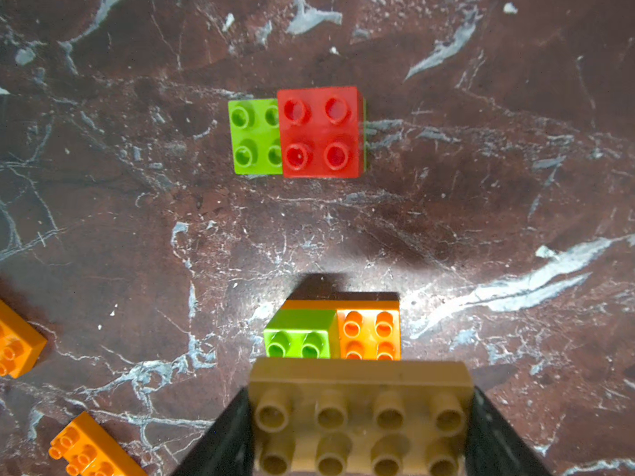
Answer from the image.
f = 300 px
Planning a pinch grasp on the tan oblong studded plastic brick at (371,417): how wide is it?
Answer: around 32 mm
Of the orange oblong brick at (97,458) and the lime green block at (255,132), which sits deeper in the scene?
Answer: the orange oblong brick
Is the lego at (13,359) nearer to the camera than the tan oblong studded plastic brick at (371,417), or the other way round?
Answer: the tan oblong studded plastic brick
Need to know how long the tan oblong studded plastic brick at (371,417) is before moving on.
Answer: around 59 mm
